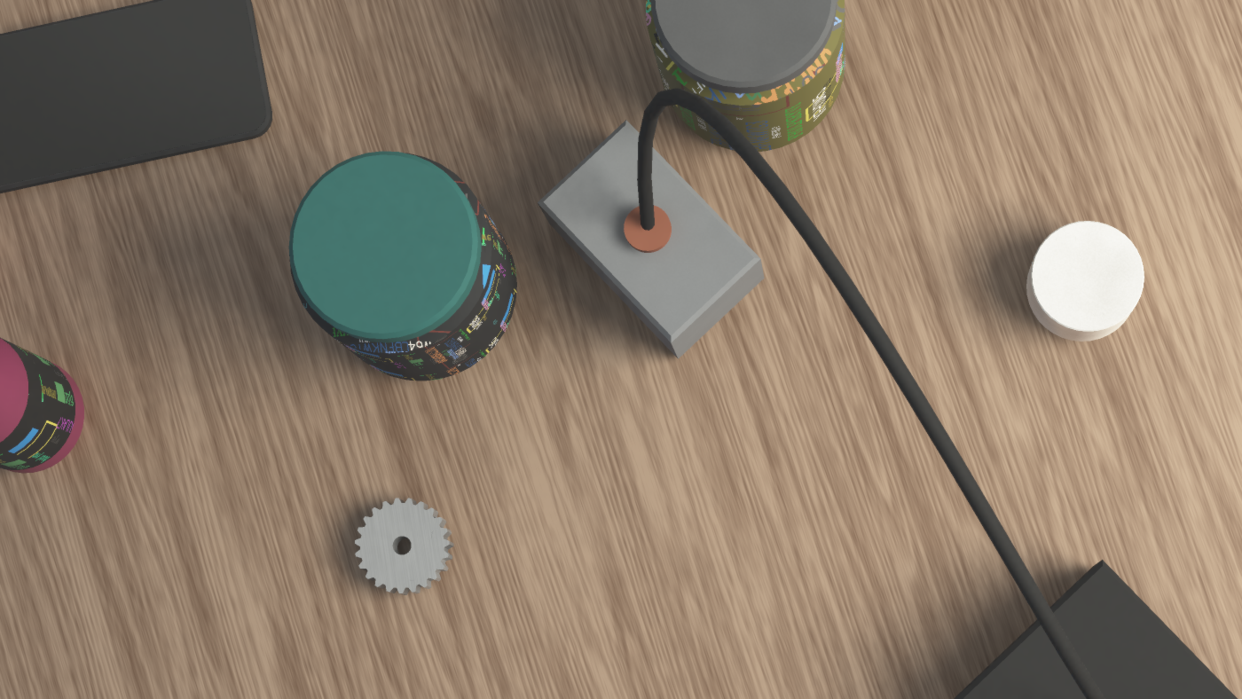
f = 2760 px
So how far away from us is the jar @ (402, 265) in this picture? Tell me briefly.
That's 3.7 feet.
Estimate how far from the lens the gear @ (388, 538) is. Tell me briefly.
About 4.0 feet.
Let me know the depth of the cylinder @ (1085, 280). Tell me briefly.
3.9 feet from the camera.
